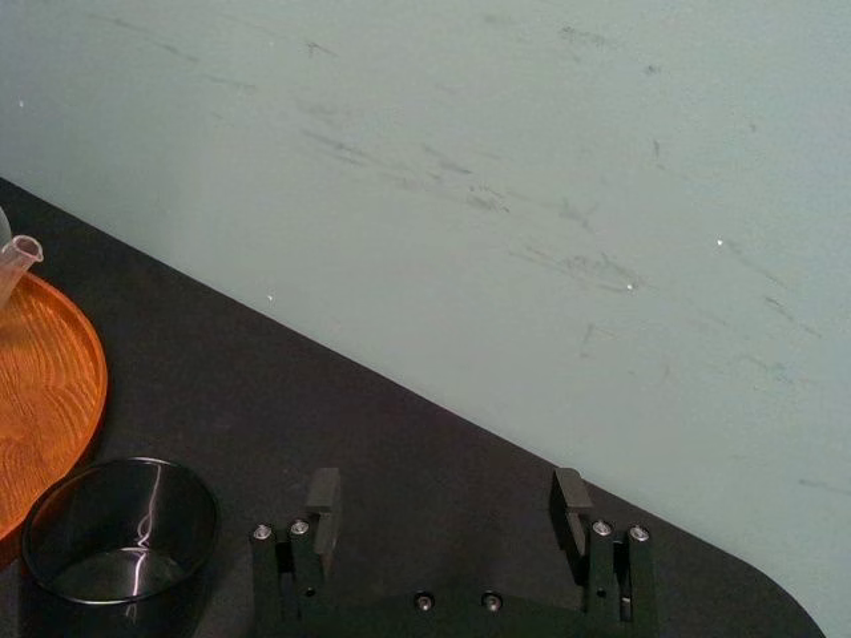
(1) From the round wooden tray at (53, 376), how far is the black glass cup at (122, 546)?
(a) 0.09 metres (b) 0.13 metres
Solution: (b) 0.13 metres
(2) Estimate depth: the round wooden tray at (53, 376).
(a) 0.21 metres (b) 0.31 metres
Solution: (b) 0.31 metres
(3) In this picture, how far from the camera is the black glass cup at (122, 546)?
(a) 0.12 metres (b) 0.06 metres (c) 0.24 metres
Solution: (c) 0.24 metres
